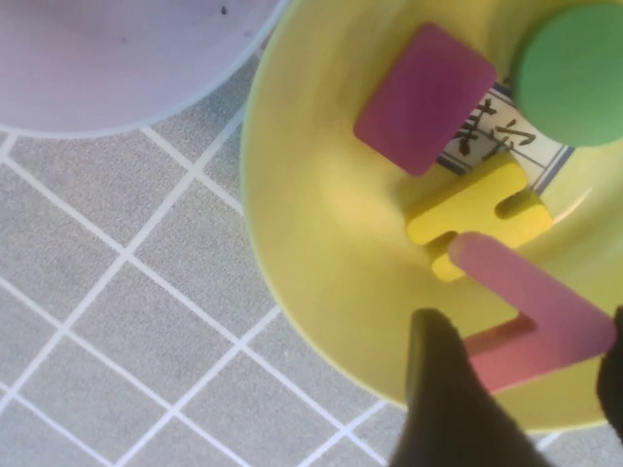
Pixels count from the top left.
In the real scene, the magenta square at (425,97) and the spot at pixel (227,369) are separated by 4.5 inches, point to point.
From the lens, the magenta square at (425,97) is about 5.9 inches away.
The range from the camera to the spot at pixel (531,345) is 4.5 inches.
